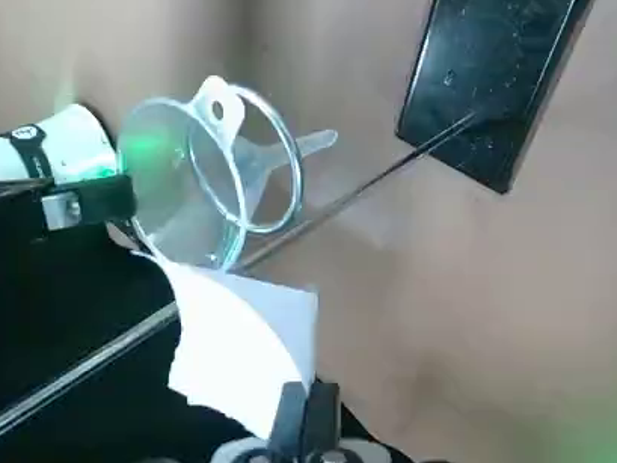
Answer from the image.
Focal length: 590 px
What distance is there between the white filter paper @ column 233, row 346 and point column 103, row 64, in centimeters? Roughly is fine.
86
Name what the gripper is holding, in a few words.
a piece of white paper
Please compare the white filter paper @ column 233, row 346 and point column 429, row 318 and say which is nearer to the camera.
white filter paper @ column 233, row 346
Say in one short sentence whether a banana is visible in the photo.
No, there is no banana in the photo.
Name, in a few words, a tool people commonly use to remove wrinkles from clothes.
a clothes iron
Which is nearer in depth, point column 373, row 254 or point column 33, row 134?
point column 373, row 254
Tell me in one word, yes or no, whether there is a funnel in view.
Yes
